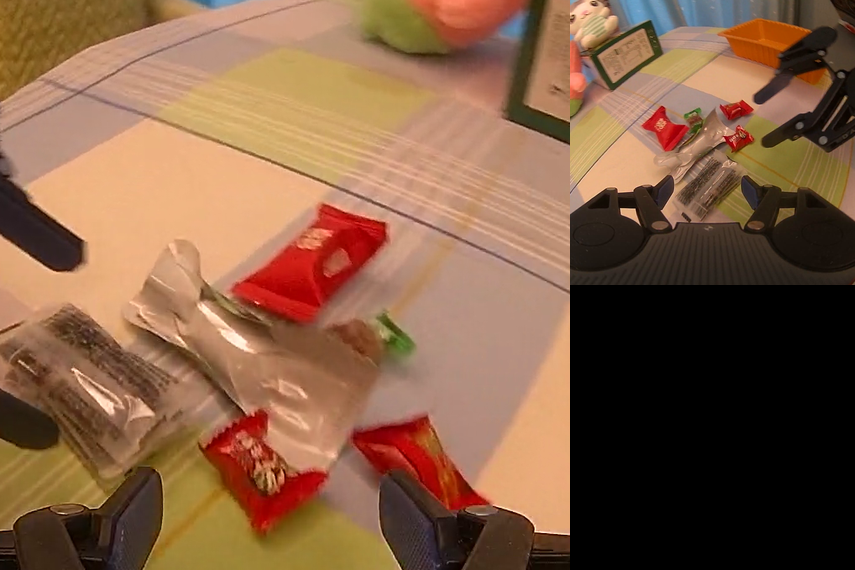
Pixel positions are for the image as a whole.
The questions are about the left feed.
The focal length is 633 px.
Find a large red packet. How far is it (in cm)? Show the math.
Position in the image: (314, 264)
Edge pixels: (291, 241), (337, 291)
Size in the image = √((337 - 291)² + (291 - 241)²) = 68 px
Actual size ≈ 3.0 cm
Distance from the camera = focal length × actual size / size in the image = 633 × 3.0 / 68 = 27.9 cm
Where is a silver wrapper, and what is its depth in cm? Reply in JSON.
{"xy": [264, 356], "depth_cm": 23.3}
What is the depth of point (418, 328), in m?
0.277
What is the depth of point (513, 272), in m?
0.308
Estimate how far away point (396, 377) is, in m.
0.257
